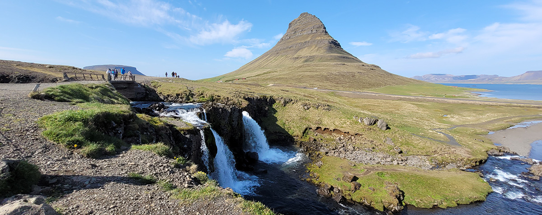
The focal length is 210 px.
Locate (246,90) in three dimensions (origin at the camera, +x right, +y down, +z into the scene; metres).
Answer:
(-6.99, -4.96, 59.34)

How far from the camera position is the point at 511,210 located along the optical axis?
18750 mm

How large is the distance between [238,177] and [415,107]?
5871cm

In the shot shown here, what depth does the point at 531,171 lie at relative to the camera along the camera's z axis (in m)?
25.0

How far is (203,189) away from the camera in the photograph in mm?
8859

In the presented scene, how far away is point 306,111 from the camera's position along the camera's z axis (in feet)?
142

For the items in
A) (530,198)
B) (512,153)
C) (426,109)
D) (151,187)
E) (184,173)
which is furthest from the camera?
(426,109)

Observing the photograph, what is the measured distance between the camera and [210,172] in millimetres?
18906

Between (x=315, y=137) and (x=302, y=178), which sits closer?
(x=302, y=178)

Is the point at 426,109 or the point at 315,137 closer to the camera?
the point at 315,137

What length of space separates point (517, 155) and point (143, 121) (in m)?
48.5

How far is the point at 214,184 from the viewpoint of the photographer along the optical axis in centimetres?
986

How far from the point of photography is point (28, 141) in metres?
9.41

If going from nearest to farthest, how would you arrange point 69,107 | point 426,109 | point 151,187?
point 151,187
point 69,107
point 426,109

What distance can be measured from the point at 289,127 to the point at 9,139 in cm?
3378

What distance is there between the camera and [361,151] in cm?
2981

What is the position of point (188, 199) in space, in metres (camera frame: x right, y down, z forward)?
(-3.24, 3.63, 8.08)

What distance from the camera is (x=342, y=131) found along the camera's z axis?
36031 millimetres

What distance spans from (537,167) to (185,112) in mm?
44546

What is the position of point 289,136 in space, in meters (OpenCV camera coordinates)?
(3.31, 5.32, 37.19)

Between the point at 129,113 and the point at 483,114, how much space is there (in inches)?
3039

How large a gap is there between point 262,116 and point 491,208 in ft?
108
